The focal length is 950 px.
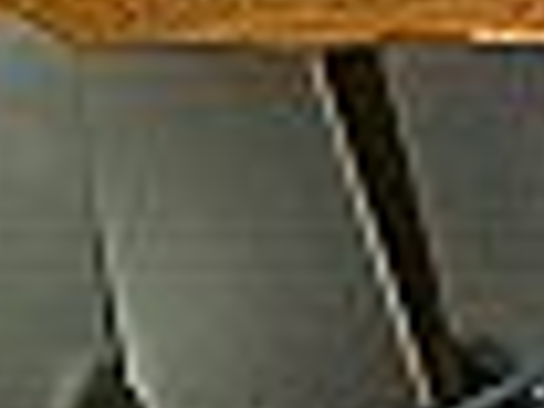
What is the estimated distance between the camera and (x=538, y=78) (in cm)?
65.3

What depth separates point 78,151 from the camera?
475mm

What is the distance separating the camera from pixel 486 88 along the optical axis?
632mm

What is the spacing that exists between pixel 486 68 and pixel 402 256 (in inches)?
5.45

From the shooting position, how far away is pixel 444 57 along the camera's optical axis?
627 millimetres

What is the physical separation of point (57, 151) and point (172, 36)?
16.17 inches

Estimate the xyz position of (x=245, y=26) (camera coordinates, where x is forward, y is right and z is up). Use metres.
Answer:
(0.902, -0.028, 0.162)

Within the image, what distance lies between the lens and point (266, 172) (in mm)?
575

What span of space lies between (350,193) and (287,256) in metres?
0.07

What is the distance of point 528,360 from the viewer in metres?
0.57

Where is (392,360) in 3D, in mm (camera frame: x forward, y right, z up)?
(563, 65, -90)

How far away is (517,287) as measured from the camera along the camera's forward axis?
590 millimetres

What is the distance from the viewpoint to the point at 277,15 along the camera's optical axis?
0.92m

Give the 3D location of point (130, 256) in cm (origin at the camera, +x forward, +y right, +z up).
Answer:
(50.2, -7.5, -2.7)

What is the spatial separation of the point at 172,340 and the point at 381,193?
0.17 metres

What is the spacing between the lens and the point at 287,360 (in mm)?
526
